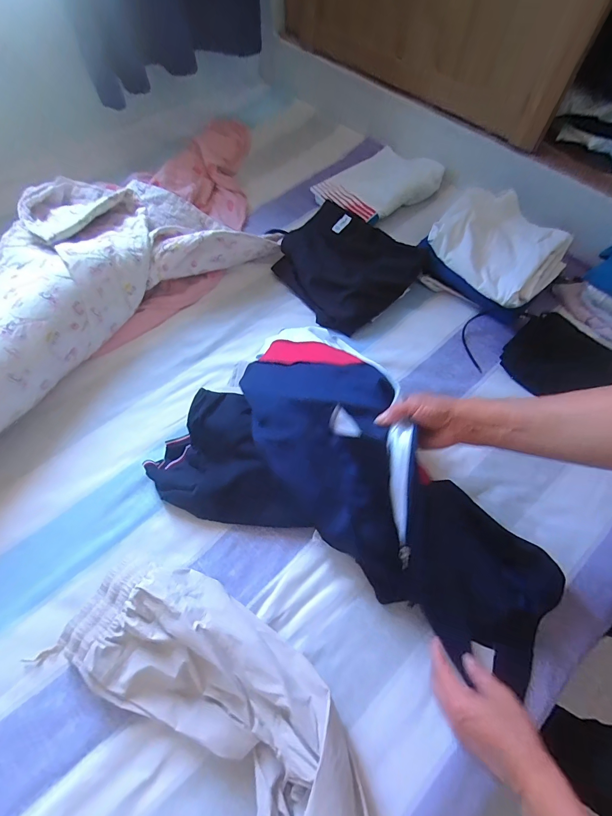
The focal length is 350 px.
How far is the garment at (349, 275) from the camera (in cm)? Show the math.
Edge pixels: (325, 328), (418, 247)
Physical span ≈ 27.4 cm
Span in the image = sqrt((418 - 325)^2 + (328 - 247)^2) = 123 px
Depth = focal length * physical span / span in the image = 350 * 27.4 / 123 = 78.0 cm
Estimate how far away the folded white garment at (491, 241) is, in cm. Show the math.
Edge pixels: (448, 208), (549, 284)
Physical span ≈ 26.2 cm
Span in the image = sqrt((549 - 448)^2 + (284 - 208)^2) = 126 px
Depth = focal length * physical span / span in the image = 350 * 26.2 / 126 = 72.8 cm
